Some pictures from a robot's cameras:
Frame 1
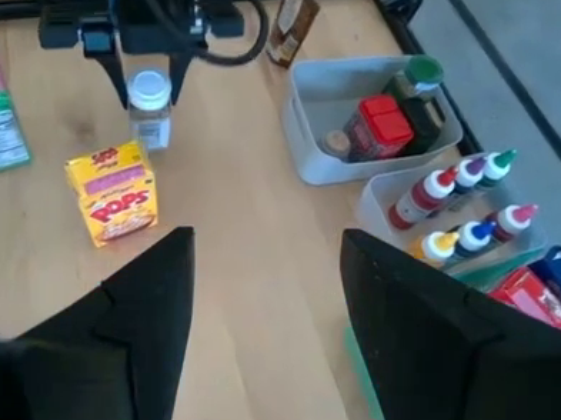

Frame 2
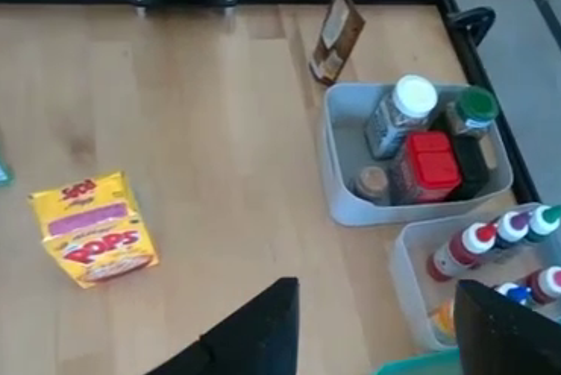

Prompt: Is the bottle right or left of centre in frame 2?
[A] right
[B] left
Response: [A]

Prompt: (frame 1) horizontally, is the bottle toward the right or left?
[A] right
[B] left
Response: [B]

